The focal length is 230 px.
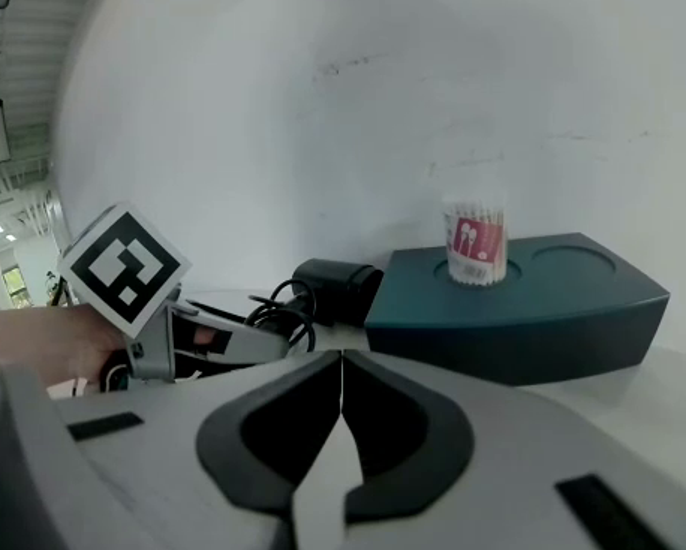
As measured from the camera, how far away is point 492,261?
0.536ft

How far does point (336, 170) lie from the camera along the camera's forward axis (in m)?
0.273

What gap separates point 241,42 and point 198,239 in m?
0.396

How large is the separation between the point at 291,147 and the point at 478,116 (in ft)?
0.796

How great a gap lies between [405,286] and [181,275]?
17.7 centimetres

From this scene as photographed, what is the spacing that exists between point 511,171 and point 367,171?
0.171m

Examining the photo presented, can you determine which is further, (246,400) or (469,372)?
(469,372)

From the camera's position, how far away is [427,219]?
262 mm

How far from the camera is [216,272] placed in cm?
47.0

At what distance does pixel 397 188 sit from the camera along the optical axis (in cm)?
25.7

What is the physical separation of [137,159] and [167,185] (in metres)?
0.182

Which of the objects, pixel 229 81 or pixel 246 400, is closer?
pixel 246 400

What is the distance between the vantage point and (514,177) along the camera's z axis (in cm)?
20.3

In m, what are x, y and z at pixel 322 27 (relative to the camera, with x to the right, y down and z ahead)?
(-0.025, -0.310, 0.183)

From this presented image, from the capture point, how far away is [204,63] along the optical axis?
0.829 feet

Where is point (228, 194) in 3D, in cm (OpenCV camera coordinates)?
(-20.6, -13.9, 35.8)

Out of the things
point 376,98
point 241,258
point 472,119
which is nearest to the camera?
point 472,119

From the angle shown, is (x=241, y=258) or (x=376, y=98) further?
(x=241, y=258)

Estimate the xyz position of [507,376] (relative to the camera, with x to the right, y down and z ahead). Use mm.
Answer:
(126, 84, 152)

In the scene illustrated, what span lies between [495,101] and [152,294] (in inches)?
13.82

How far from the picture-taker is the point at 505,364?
14.7 cm

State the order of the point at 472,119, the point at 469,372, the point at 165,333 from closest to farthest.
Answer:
the point at 165,333 < the point at 469,372 < the point at 472,119

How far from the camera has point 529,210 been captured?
0.699ft
